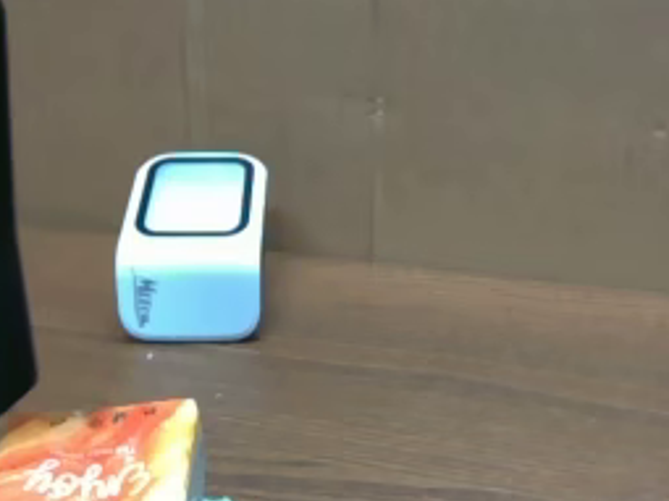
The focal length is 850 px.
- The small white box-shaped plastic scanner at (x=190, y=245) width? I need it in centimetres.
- 8.7 centimetres
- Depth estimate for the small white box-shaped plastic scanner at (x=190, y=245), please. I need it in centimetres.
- 52.2 centimetres
